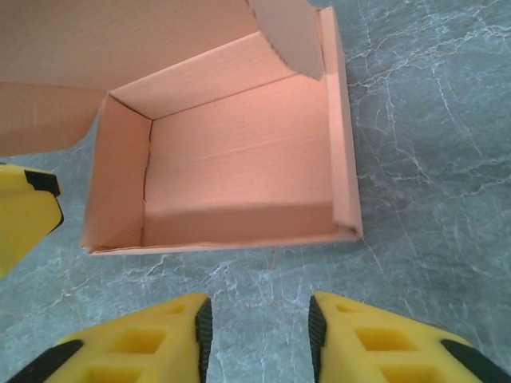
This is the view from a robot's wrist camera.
gripper approach distance the open box near (231,167) = 10.5 cm
side offset from the fingertips to the open box near (231,167) = Left: 1.6 cm
